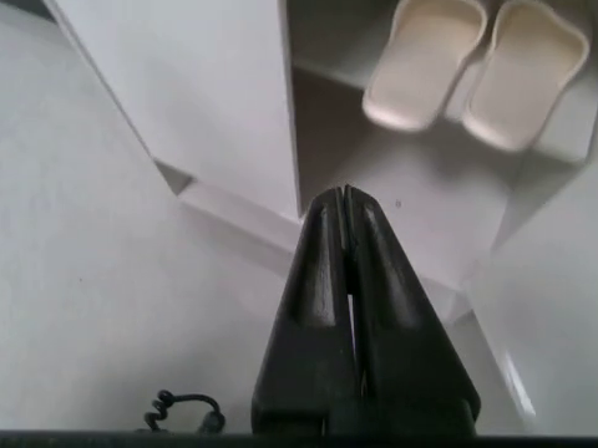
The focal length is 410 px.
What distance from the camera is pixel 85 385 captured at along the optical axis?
726 mm

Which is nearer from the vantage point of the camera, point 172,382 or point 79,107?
point 172,382

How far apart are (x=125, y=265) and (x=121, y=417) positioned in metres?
0.268

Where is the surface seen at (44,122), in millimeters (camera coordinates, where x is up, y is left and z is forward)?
(240, 601, 977)

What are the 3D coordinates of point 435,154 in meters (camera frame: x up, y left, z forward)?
(0.116, -0.227, 0.673)

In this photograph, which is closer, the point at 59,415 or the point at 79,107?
the point at 59,415

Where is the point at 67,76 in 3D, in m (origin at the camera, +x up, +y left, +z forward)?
(0.362, 0.566, 1.012)

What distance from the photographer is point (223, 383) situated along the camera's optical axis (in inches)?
27.39

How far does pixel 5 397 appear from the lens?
737 millimetres

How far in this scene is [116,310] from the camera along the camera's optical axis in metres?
0.768

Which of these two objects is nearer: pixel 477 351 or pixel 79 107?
pixel 477 351

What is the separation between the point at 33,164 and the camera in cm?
92.4

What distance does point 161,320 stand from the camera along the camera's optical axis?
2.459 feet

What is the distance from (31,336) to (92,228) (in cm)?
22.6

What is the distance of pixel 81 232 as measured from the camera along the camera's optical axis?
0.833 meters

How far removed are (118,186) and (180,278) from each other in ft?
0.854

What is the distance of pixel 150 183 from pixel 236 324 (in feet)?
1.178

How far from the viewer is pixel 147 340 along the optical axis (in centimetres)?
73.9

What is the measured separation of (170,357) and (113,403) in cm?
11.8

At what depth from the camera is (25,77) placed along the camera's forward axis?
103.8cm

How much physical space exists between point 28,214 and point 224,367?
0.538 meters
